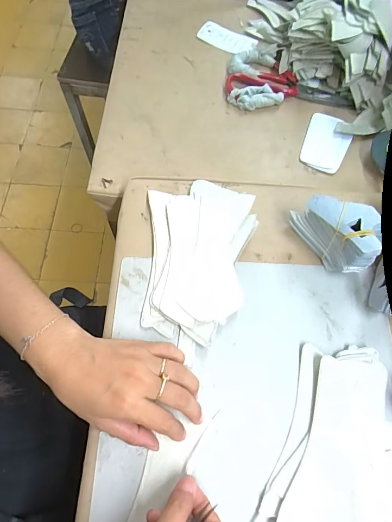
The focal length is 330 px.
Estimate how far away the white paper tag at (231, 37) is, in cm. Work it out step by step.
Edge pixels: (199, 29), (251, 49)
True size ~ 10.0 cm
Apparent size = sqrt((251 - 199)**2 + (49 - 29)**2) = 56 px
Depth = focal length * true size / apparent size = 330 * 10.0 / 56 = 58.9 cm
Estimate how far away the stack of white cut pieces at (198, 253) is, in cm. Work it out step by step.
Edge pixels: (205, 180), (197, 343)
True size ~ 18.6 cm
Apparent size = sqrt((205 - 197)**2 + (343 - 180)**2) = 163 px
Depth = focal length * true size / apparent size = 330 * 18.6 / 163 = 37.7 cm
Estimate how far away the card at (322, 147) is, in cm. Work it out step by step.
Edge pixels: (335, 117), (316, 170)
True size ~ 8.7 cm
Apparent size = sqrt((335 - 316)**2 + (170 - 117)**2) = 56 px
Depth = focal length * true size / apparent size = 330 * 8.7 / 56 = 51.3 cm
